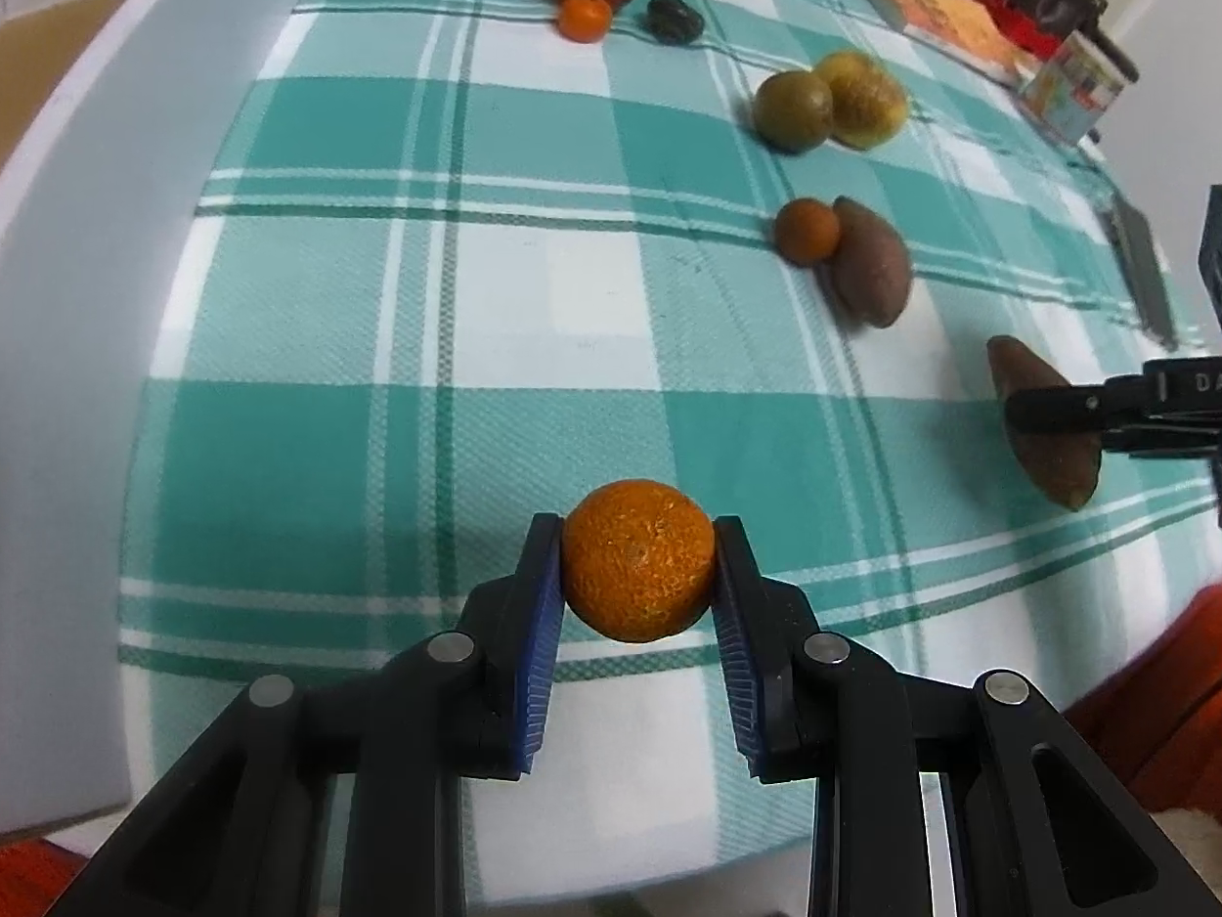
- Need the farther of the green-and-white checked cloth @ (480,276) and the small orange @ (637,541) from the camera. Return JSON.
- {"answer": "green-and-white checked cloth"}
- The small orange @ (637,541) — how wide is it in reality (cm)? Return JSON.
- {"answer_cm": 2.8}
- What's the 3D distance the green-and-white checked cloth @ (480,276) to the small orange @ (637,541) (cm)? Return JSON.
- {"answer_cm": 15.0}
